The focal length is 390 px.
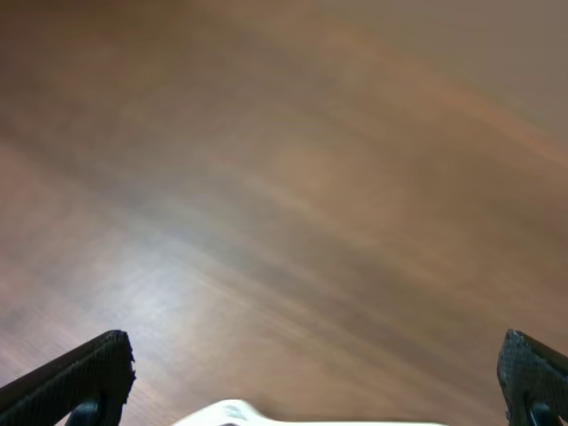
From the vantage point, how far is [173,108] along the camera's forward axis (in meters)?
0.32

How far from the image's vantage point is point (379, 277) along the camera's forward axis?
263 mm

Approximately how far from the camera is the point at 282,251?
0.877 ft

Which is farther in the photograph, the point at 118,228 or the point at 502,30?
the point at 502,30

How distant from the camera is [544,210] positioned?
298 millimetres

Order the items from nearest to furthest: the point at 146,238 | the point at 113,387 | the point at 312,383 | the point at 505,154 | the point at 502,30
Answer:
the point at 113,387 < the point at 312,383 < the point at 146,238 < the point at 502,30 < the point at 505,154

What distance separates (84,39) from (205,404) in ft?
1.01

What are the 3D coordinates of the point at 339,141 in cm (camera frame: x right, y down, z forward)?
(4.6, -5.9, 31.3)

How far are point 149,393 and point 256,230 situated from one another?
0.386 ft

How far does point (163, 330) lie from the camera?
0.787 ft

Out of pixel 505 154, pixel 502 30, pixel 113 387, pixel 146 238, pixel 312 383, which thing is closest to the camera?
pixel 113 387

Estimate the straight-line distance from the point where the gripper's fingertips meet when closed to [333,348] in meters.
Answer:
0.16

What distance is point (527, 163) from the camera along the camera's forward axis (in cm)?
31.7

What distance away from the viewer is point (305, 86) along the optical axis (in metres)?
0.34

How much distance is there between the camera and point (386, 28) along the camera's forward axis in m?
0.35

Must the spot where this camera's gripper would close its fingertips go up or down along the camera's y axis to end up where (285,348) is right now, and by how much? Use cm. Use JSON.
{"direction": "down", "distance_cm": 5.0}

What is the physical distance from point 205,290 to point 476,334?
0.18 metres

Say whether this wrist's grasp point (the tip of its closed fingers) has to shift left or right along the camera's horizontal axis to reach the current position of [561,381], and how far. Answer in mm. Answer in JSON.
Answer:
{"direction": "right", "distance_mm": 44}

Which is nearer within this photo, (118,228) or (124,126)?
(118,228)

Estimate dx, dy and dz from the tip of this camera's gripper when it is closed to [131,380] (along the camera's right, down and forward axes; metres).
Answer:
(-0.046, 0.008, 0.006)

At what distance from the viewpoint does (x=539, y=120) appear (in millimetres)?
327

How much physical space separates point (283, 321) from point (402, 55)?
27.6 cm

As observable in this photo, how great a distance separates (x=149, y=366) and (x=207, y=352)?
33mm

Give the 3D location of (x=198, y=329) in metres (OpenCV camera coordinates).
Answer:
(-0.052, 0.072, 0.241)

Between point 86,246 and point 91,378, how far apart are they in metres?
0.20

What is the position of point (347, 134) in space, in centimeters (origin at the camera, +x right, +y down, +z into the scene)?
(5.3, -6.5, 31.7)

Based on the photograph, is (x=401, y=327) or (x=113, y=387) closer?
(x=113, y=387)
